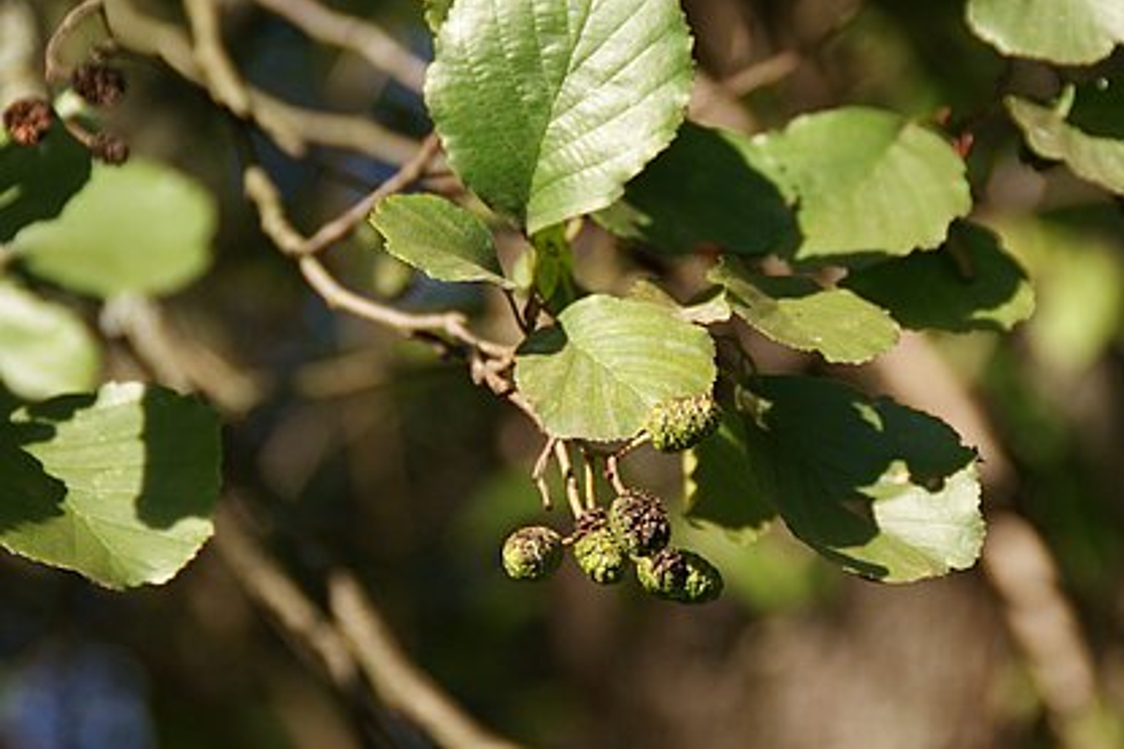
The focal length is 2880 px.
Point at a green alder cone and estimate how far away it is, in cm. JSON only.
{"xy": [679, 577], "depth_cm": 65.2}
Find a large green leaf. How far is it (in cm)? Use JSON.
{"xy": [560, 79], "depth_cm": 69.0}
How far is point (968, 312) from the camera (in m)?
0.74
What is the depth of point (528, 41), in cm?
68.6
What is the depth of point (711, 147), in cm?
75.2
